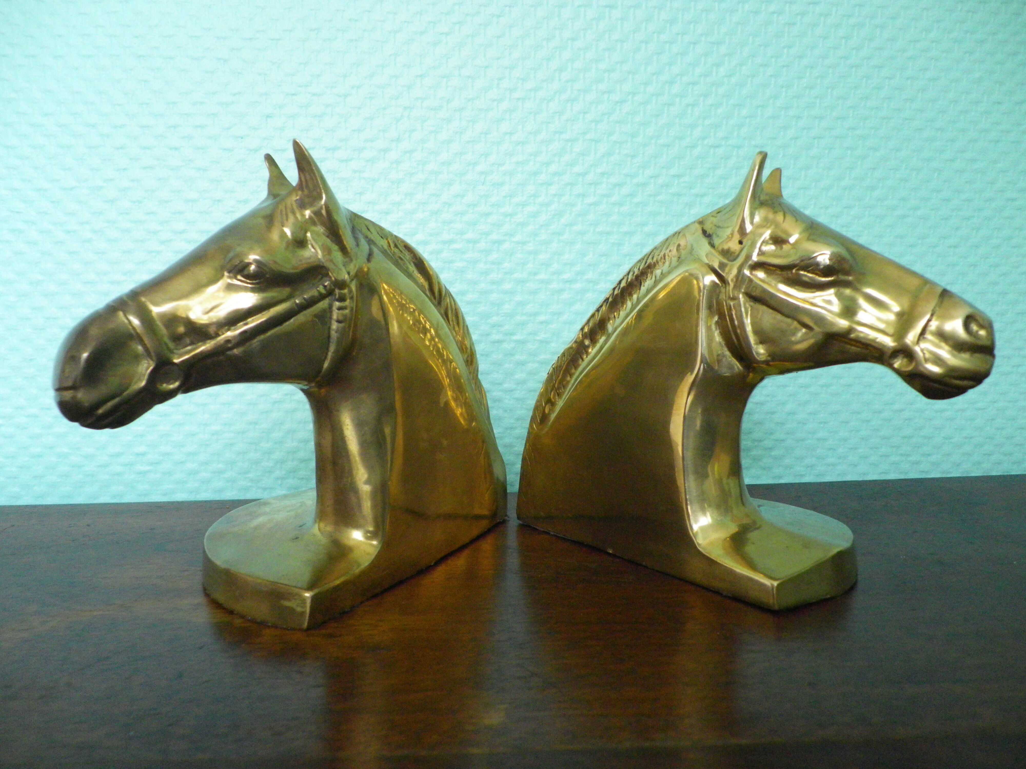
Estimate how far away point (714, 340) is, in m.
0.303
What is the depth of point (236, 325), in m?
0.285
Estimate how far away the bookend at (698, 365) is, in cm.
35.1
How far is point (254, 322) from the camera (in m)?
0.285
